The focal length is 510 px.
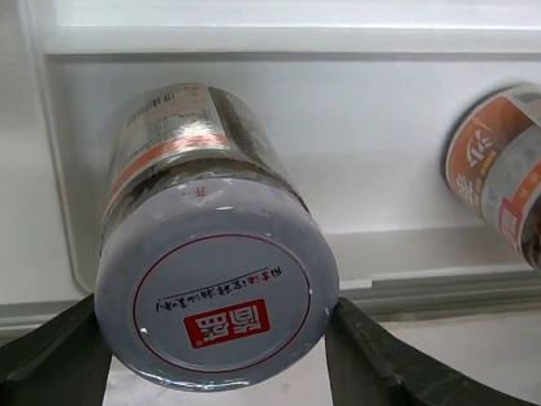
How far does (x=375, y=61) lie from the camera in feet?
0.75

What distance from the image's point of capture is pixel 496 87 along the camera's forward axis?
24.8cm

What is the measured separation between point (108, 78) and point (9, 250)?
10.1 cm

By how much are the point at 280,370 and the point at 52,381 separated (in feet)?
0.21

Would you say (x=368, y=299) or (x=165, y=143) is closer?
(x=165, y=143)

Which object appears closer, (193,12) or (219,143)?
(219,143)

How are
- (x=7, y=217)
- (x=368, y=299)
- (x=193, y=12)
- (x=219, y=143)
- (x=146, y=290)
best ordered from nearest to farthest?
1. (x=146, y=290)
2. (x=219, y=143)
3. (x=193, y=12)
4. (x=7, y=217)
5. (x=368, y=299)

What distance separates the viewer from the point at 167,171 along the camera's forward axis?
5.05 inches

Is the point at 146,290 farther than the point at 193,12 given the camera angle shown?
No

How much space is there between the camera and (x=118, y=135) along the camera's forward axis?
0.650ft

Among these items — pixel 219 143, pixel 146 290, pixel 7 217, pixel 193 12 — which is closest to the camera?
pixel 146 290

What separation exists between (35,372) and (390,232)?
216 mm

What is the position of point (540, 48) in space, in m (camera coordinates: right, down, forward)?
(0.120, -0.068, 0.241)

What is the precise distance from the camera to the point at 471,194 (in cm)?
23.8

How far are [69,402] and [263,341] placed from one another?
0.05 meters

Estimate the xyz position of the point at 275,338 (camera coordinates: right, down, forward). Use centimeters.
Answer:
(0.1, 3.6, 13.2)

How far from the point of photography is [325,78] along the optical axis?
226 mm

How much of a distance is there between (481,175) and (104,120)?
16.2 cm

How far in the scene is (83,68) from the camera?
0.20m

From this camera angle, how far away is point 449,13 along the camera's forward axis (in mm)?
226

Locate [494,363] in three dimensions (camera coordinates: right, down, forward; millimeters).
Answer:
(155, 111, 352)

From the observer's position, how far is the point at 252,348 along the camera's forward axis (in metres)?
0.13

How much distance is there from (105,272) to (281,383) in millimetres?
227
